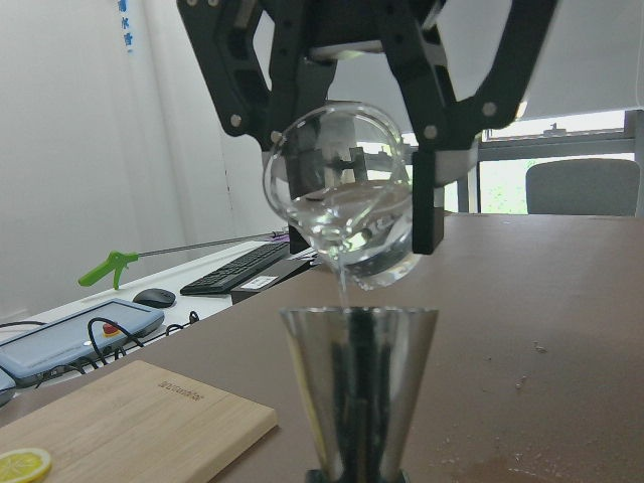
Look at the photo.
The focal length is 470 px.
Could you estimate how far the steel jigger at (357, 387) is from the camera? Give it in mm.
It's 119 millimeters away.
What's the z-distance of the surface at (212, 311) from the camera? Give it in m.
Roughly 1.086 meters from the viewpoint.
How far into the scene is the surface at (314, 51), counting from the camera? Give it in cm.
About 16.7 centimeters.
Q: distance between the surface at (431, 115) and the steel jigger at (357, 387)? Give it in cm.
About 9.4 centimeters apart.
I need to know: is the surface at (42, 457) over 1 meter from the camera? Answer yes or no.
no
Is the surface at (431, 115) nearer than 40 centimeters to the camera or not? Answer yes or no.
yes
